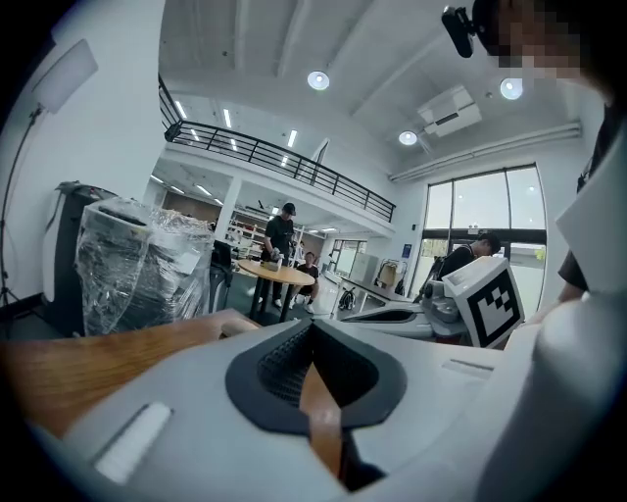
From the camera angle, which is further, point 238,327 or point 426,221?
point 426,221

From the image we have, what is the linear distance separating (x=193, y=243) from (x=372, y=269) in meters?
5.076

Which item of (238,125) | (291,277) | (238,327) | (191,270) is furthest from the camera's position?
(238,125)

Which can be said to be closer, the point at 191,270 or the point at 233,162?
the point at 191,270

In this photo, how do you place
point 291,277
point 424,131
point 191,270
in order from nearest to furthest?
point 191,270 < point 291,277 < point 424,131

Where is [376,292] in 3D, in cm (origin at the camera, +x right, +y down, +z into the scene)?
(97.7, 67.3, 210.4)

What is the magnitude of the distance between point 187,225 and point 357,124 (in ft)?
17.899

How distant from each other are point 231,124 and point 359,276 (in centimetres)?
677.8

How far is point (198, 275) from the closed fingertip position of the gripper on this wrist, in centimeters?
75.5

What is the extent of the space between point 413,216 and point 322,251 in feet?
12.591

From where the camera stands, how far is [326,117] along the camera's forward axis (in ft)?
11.854

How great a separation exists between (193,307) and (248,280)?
2.986 meters

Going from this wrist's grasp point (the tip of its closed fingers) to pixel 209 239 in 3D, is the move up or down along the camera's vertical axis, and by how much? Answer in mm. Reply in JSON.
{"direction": "up", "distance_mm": 101}

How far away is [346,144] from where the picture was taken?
4.048 m

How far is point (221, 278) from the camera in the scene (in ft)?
4.103

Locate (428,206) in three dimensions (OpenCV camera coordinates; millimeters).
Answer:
(3705, -1347, 3931)

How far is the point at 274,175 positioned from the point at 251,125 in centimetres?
243.1

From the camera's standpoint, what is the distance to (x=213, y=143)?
304.1cm

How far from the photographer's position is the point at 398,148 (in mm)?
4094

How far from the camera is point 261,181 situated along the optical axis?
338.1cm

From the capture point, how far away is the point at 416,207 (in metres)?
4.102

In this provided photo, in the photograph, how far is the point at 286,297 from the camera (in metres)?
1.764

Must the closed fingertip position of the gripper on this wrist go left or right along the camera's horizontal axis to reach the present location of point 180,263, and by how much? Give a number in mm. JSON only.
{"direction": "left", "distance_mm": 513}

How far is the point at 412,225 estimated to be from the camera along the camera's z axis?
414.3 cm

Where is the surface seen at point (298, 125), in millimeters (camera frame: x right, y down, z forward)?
(-430, -3742, 3754)

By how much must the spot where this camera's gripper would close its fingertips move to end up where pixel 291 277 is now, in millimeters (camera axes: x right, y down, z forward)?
(-241, 274, 1508)

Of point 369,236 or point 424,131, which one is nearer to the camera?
point 424,131
